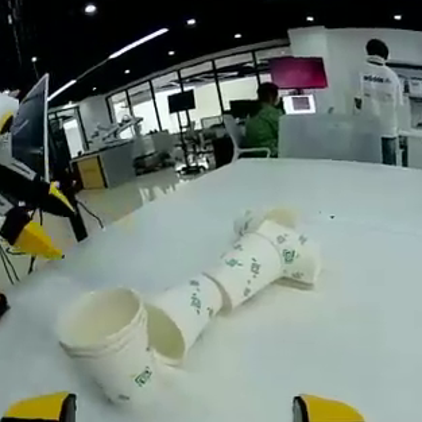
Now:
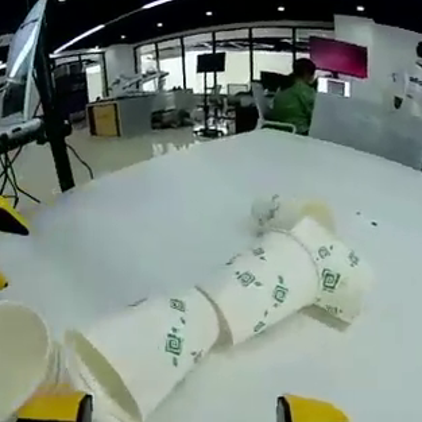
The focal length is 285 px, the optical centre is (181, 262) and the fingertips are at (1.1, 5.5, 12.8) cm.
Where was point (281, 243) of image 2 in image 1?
[251, 239]
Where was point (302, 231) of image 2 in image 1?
[264, 229]
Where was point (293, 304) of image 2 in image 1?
[267, 276]
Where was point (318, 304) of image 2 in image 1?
[286, 275]
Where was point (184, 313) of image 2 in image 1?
[198, 287]
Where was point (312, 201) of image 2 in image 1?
[275, 209]
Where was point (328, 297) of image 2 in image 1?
[290, 267]
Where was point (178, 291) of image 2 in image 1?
[191, 277]
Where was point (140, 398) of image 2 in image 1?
[185, 337]
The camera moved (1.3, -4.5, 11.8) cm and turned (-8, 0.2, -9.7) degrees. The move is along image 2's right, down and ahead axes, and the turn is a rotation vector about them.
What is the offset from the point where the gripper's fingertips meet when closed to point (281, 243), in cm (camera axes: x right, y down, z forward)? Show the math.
Match in image 1: (251, 239)
Lens distortion: small
Corrected for the turn = (251, 239) rotated by (8, -0.2, 9.7) degrees = (258, 211)
Shift in y = 211 - 243 = -32 px
Pixels from centre = 211 - 262 = -51 px
Depth = (focal length * move down - pixels from centre * move ahead) / shift = (285 * (-4.5) - (-51) * 11.8) / (-32) = (-1282.5 - (-601.8)) / (-32) = -680.7 / (-32) = 21.3 cm
Right of the camera ~ 7.7 cm
Down from the camera ~ -1.5 cm
Offset = (right, down, depth) - fingertips = (7.7, -1.5, 21.3) - (1.1, 5.5, 12.8) = (6.6, -7.0, 8.5) cm
Between the fingers? no
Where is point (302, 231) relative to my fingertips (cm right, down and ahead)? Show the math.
Match in image 1: (264, 229)
Lens distortion: too large to triangulate
Estimated depth ~ 22.1 cm
Right of the camera ~ 10.1 cm
Down from the camera ~ -2.6 cm
Offset = (right, down, depth) - fingertips = (10.1, -2.6, 22.1) - (1.1, 5.5, 12.8) = (9.0, -8.1, 9.3) cm
Between the fingers? no
